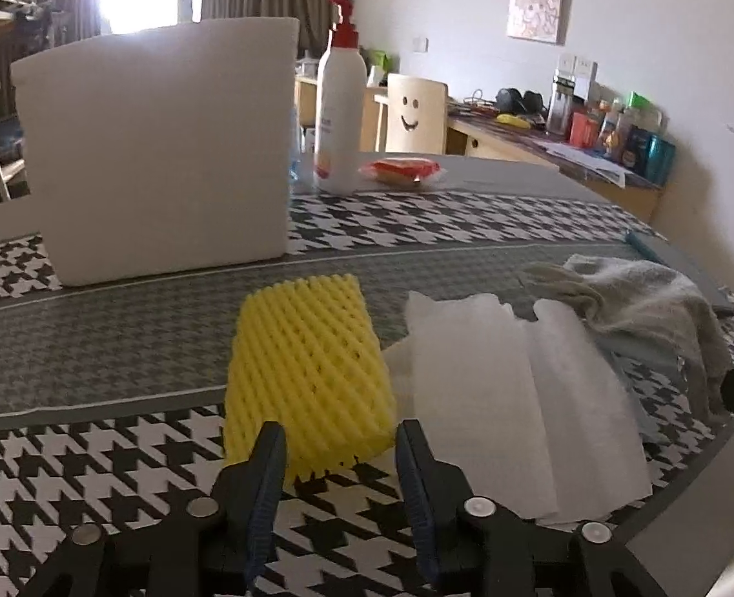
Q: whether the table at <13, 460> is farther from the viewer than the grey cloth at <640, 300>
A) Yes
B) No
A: B)
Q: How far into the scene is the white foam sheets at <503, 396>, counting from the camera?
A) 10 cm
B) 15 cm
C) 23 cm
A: B)
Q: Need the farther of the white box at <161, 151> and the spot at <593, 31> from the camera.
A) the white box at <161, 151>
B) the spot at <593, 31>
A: B)
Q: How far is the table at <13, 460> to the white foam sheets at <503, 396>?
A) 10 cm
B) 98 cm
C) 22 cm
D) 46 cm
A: C)
